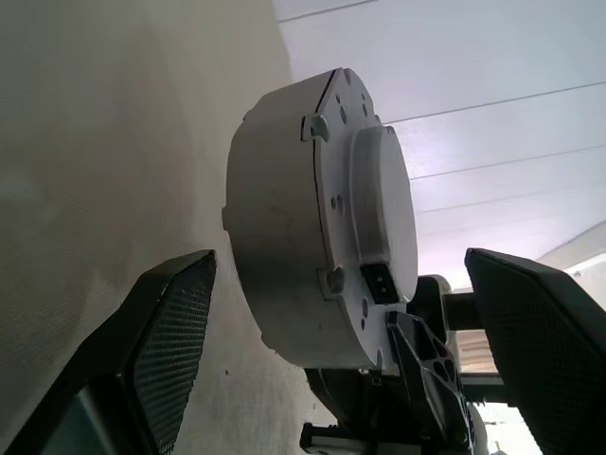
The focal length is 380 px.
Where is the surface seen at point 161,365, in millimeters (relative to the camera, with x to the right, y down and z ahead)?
(-25, 24, 67)

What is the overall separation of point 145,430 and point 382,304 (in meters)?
0.070

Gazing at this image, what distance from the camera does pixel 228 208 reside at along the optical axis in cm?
9.2

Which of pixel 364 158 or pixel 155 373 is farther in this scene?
pixel 364 158

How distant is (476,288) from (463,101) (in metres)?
0.696

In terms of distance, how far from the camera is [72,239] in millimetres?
101

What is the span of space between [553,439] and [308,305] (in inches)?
2.13

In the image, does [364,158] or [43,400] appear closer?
[43,400]

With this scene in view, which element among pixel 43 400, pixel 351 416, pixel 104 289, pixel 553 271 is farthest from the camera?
pixel 351 416

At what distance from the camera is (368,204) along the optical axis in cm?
9.7

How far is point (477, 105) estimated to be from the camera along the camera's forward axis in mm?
694

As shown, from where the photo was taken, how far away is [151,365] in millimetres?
64

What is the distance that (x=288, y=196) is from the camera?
3.36 inches

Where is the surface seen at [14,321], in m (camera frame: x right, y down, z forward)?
(-0.063, 0.019, 0.080)

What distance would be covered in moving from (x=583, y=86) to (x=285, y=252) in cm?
79.7

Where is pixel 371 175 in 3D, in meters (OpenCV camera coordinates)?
(0.018, -0.015, 0.097)

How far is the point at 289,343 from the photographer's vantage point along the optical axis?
9.9 centimetres

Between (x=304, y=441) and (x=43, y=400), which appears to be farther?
(x=304, y=441)

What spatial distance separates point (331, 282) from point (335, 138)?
36 mm

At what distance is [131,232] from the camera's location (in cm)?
12.3

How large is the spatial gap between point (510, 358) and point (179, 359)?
2.78 inches

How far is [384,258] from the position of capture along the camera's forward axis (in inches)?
3.78

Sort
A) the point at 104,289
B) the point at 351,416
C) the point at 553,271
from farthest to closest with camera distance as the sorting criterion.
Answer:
1. the point at 351,416
2. the point at 104,289
3. the point at 553,271
